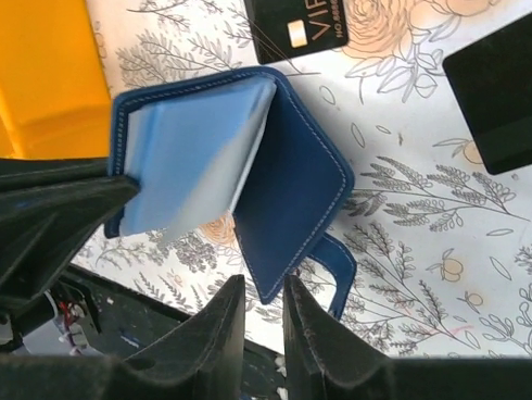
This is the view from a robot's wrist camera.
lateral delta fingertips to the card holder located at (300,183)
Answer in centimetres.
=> Right: 1.6 centimetres
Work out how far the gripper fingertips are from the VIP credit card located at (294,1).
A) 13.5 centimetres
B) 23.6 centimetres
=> A) 13.5 centimetres
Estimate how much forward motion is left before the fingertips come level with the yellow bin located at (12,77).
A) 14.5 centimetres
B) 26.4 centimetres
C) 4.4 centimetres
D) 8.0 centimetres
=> A) 14.5 centimetres
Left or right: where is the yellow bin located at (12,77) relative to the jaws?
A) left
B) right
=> A) left
